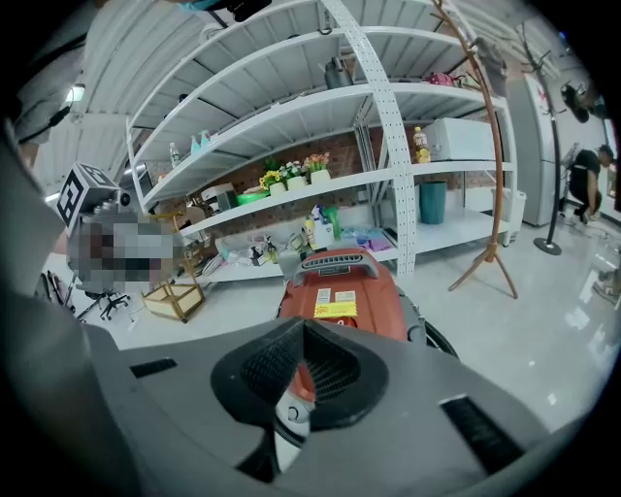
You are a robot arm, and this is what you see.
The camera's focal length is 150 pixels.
[request] Depth-wise, the spot at (x=220, y=265) or the black handle near (x=335, y=261): which comes first?
[reply] black handle near (x=335, y=261)
[request] Find the depth of the spot at (x=289, y=218). Answer in metres. Digits only.
[reply] 1.452
[request] Estimate the camera's range to the spot at (x=430, y=236). Answer in metres. Digits only.
[reply] 0.759
[request] What is the depth value of the spot at (x=416, y=317) in metres? Digits only.
[reply] 0.215
[request] What's the distance from my viewpoint to the spot at (x=291, y=299) in metres? Digits only.
[reply] 0.251
[request] What's the camera depth reading for the spot at (x=204, y=319) in metres? Digits only.
[reply] 0.858
[request] How far away from the viewer does the spot at (x=249, y=325) sit in metres? Digits only.
[reply] 0.751
[request] How far is the spot at (x=430, y=236) to the black handle near (x=335, y=261) in metres? Digits only.
[reply] 0.897
